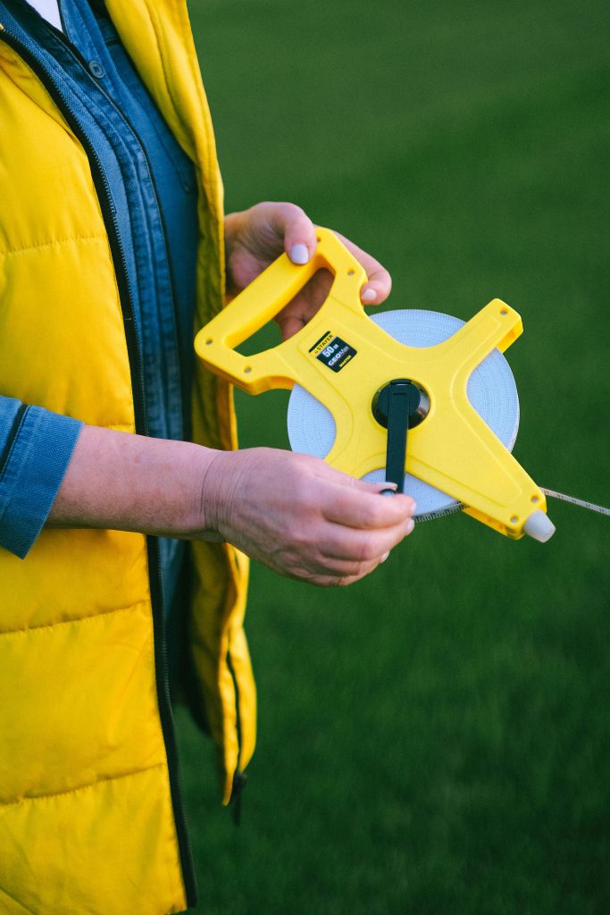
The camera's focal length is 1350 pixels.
| distance camera to the point at x=112, y=7 | 89 centimeters. |
| the measuring tape reel distance to camera | 87 centimeters. |
| distance from camera to the coiled tape spool | 89 centimeters. |
| less depth (the yellow handle vs the point at x=5, y=535) | The point at x=5, y=535. |
| farthest of the point at x=232, y=692 and the point at x=162, y=506 | The point at x=232, y=692. |
